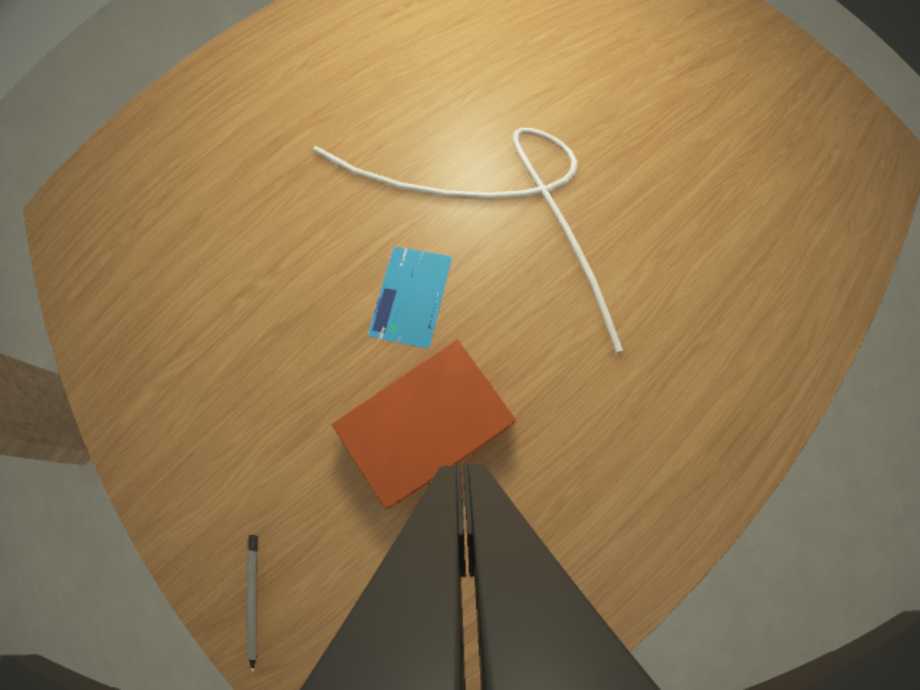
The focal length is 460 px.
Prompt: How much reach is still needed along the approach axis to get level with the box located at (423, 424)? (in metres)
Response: 0.19 m

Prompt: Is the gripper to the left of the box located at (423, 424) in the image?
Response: Nope

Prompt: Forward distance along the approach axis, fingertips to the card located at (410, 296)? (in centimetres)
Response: 28 cm

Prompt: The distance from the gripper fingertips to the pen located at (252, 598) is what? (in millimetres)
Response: 309 mm

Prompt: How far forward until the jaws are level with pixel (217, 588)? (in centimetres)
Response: 13 cm

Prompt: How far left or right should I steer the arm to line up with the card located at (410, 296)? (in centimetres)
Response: Left 4 cm

